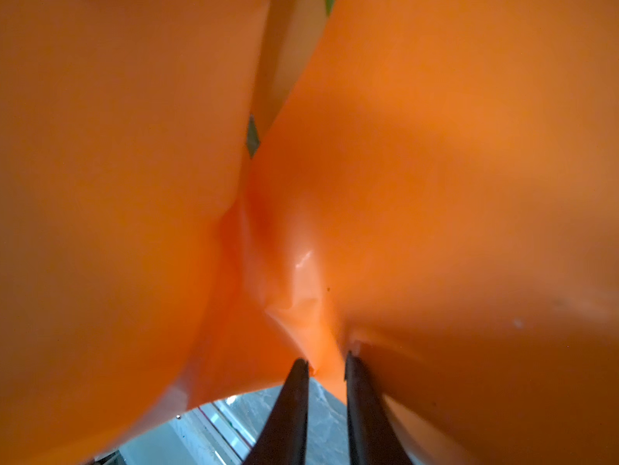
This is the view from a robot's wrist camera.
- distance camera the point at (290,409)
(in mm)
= 70
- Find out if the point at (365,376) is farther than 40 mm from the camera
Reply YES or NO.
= YES
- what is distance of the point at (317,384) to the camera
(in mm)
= 138
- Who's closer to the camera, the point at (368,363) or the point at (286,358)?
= point at (368,363)
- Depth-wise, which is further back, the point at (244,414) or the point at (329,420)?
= point at (244,414)
